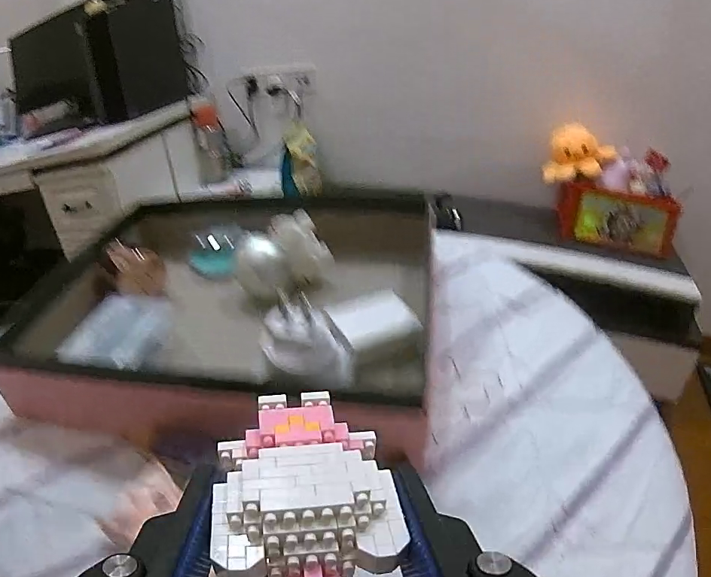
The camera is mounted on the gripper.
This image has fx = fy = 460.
Depth comparison of the surface at column 686, row 351 and the surface at column 409, row 122: the farther is the surface at column 409, row 122.
From the lens, the surface at column 273, row 328 is about 23.0 centimetres away.
The camera depth at the surface at column 401, row 83 is 126.1 centimetres.
distance from the surface at column 401, row 83 to the surface at column 409, row 122 is roughly 12.4 centimetres
